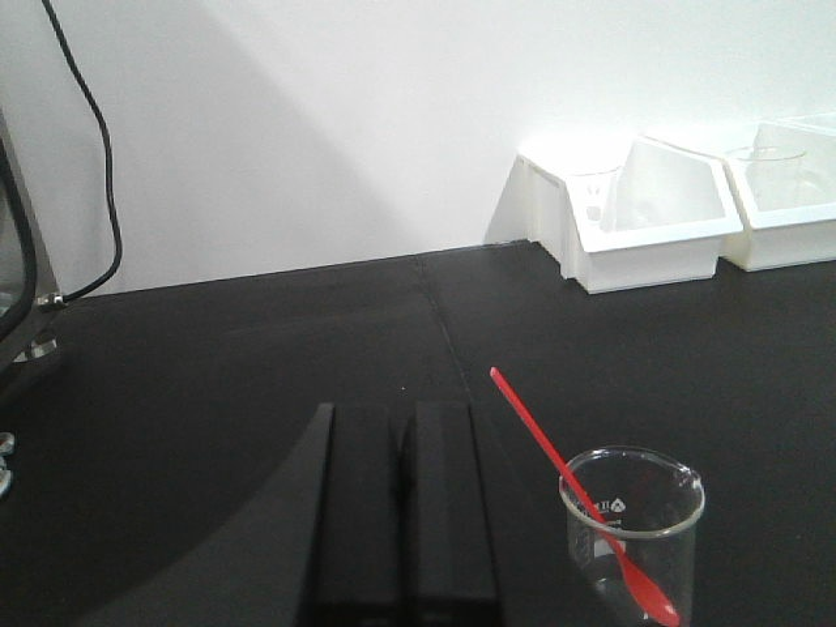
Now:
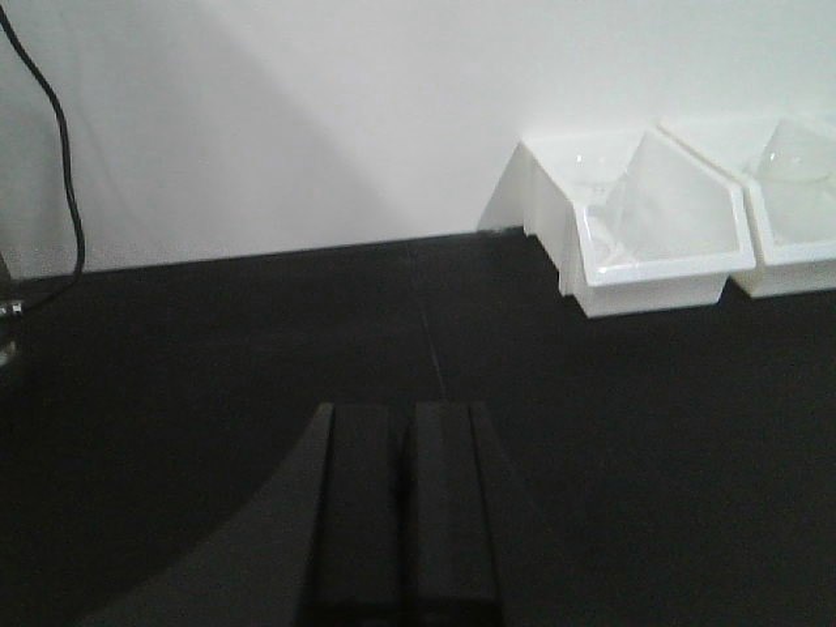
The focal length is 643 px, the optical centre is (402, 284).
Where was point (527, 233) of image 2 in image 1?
[530, 241]
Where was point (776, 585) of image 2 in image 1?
[781, 464]
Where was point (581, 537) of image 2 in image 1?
[587, 440]
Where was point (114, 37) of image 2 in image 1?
[154, 70]
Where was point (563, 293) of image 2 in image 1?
[565, 276]
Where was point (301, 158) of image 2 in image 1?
[317, 176]
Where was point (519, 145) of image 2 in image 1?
[517, 158]
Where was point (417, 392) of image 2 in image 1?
[427, 352]
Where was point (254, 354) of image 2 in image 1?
[273, 336]
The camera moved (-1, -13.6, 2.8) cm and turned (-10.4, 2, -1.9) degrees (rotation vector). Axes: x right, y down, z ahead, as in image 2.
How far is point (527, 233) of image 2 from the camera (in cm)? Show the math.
Same point in image 1: (530, 241)
Lens distortion: small
Corrected for the turn = (530, 241) rotated by (10.4, -2, 1.9) degrees = (513, 126)
Shift in y = 126 - 233 = -107 px
Pixels from centre = 126 - 284 = -158 px
Depth = (focal length * move down - pixels from centre * move ahead) / shift = (643 * (-13.6) - (-158) * 2.8) / (-107) = (-8744.8 - (-442.4)) / (-107) = -8302.4 / (-107) = 77.6 cm
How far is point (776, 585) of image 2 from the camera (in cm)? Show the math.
Same point in image 1: (781, 464)
Lens distortion: small
Corrected for the turn = (781, 464) rotated by (10.4, -2, 1.9) degrees = (735, 352)
Shift in y = 352 - 585 = -233 px
Pixels from centre = 352 - 284 = 68 px
Depth = (focal length * move down - pixels from centre * move ahead) / shift = (643 * (-13.6) - 68 * 2.8) / (-233) = (-8744.8 - 190.4) / (-233) = -8935.2 / (-233) = 38.3 cm
